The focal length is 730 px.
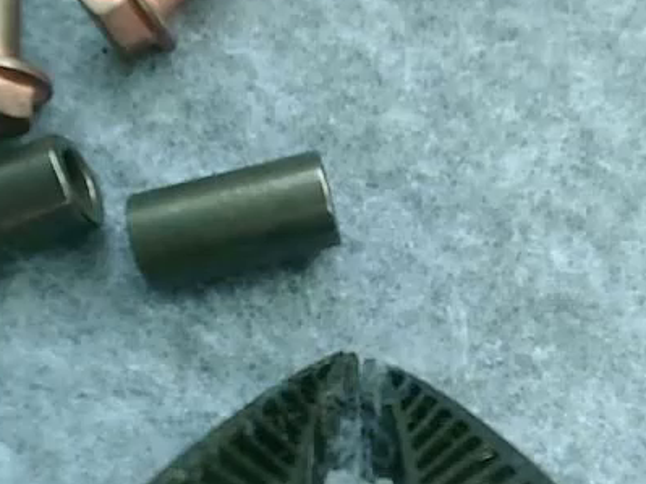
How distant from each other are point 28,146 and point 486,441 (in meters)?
0.093

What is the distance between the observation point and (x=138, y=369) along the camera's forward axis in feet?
0.465

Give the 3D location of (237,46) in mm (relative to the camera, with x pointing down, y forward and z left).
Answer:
(-39, 149, 17)

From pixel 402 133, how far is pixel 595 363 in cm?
5.9

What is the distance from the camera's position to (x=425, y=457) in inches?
4.05

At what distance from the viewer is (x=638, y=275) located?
138 millimetres

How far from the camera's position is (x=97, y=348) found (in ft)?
0.467

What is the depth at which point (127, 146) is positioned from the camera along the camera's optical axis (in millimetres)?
147

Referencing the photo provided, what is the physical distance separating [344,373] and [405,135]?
5.2 centimetres

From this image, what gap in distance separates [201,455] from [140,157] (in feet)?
0.220

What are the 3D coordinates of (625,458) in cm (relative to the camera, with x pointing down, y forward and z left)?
(4.1, 13.4, -5.8)

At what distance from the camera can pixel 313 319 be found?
14.1 centimetres

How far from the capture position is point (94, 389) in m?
0.142

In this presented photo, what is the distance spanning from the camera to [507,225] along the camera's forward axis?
5.54 inches

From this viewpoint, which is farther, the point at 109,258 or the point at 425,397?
the point at 109,258

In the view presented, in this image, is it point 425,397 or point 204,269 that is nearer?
point 425,397
